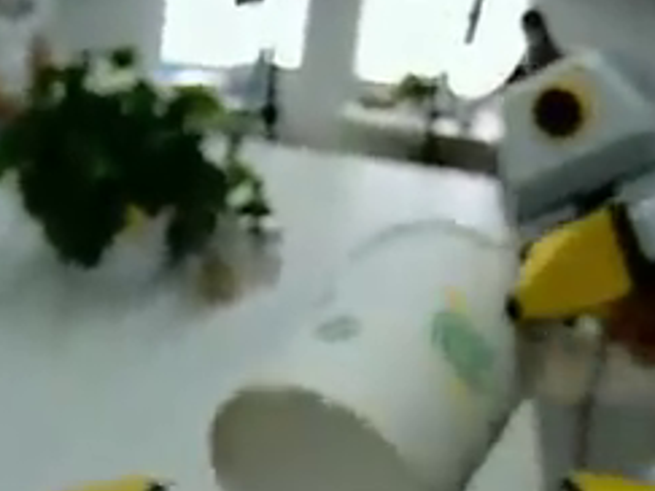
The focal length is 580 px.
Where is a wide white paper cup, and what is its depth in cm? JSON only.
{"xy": [357, 435], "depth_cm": 10.1}
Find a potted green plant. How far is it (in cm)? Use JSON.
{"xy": [111, 152], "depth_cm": 64.6}
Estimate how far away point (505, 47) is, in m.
5.01
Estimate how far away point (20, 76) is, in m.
1.29
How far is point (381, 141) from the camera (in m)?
3.47
